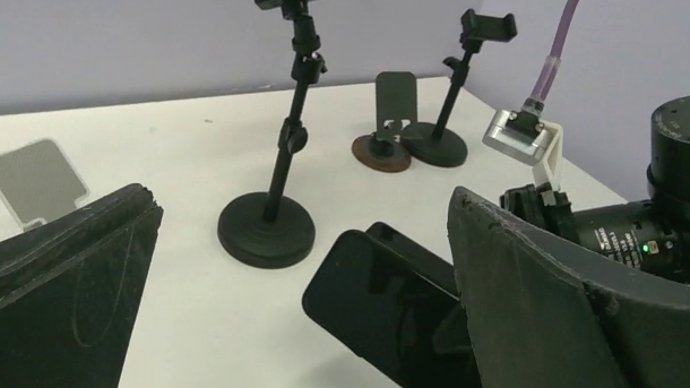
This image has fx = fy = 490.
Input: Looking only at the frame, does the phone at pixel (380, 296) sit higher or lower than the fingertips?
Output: lower
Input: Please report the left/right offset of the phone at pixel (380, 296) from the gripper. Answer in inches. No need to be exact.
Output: 2 inches to the right
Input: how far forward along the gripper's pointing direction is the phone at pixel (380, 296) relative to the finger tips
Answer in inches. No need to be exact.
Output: 2 inches
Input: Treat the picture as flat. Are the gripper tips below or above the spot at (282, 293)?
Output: above
